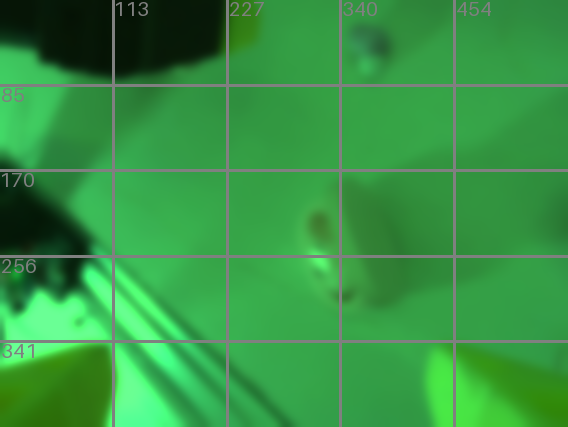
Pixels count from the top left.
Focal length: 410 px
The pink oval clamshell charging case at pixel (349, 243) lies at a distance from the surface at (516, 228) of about 7.7 centimeters.
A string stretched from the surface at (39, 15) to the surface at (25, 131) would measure 32.1 centimeters.
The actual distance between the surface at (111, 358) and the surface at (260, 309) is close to 16.8 centimeters.
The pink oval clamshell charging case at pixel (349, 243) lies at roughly 16.6 centimeters from the camera.
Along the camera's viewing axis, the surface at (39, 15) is 15.6 centimeters out.
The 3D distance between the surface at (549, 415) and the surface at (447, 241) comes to 13.0 centimeters.
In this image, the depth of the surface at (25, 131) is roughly 42.2 centimeters.
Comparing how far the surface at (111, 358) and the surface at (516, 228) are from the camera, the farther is the surface at (516, 228).
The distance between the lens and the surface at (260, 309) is 25.6 centimeters.
